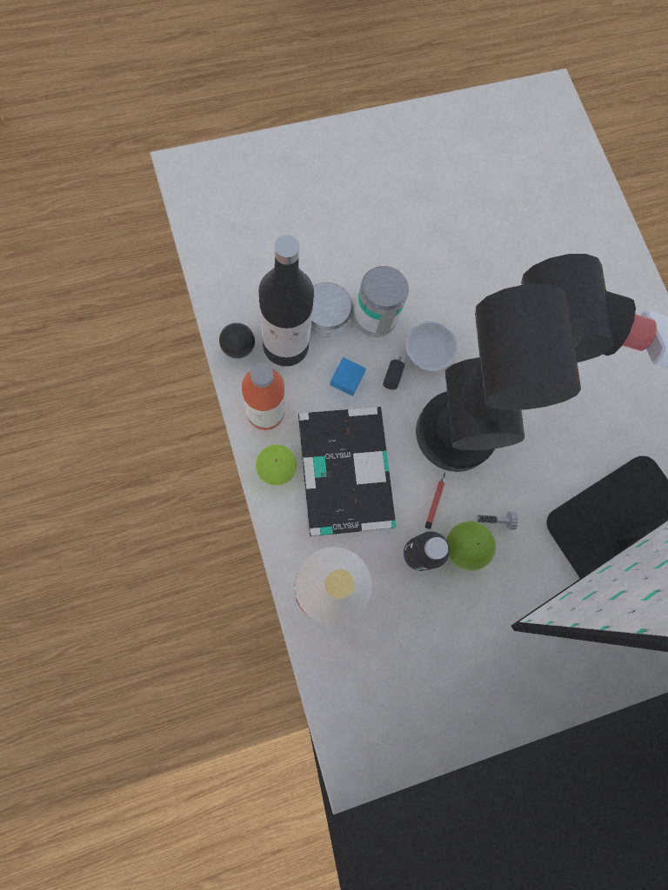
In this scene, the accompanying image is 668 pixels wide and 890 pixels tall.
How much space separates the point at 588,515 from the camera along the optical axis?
1.002m

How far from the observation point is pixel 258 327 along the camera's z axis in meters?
1.046

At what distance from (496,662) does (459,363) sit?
1.486ft

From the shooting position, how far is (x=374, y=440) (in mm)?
1000

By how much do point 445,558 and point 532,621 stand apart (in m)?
0.152

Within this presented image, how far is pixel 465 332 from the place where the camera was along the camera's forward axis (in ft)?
3.520

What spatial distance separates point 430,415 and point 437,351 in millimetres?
127

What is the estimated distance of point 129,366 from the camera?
5.857ft

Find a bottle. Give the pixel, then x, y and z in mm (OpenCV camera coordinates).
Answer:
(263, 396), at (-97, -67, 870)

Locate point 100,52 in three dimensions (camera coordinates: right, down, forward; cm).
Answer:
(-75.0, -126.2, 202.6)

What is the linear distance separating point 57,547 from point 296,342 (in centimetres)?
106.0

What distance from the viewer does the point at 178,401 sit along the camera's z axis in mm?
1772

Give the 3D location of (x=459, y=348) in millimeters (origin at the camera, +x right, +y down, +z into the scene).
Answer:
(212, -164, 1065)

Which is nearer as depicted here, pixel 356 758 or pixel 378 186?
pixel 356 758

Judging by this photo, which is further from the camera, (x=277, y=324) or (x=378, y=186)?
(x=378, y=186)

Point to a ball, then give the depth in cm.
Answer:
(237,340), 97.9 cm

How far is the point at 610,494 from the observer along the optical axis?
1.013 metres

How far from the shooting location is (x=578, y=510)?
1003 millimetres

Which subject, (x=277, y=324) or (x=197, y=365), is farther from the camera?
(x=197, y=365)
